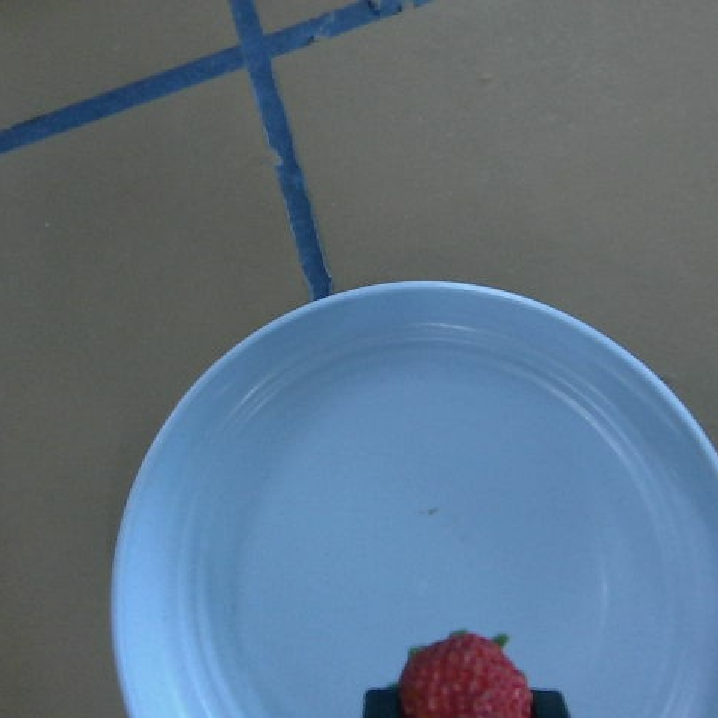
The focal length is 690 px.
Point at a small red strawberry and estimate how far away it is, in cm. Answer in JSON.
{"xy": [461, 676], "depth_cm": 13.4}
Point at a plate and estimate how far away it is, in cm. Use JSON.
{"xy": [415, 462], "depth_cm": 24.1}
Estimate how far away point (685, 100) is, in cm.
24.6
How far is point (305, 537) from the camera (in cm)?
24.4
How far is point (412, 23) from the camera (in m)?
0.26
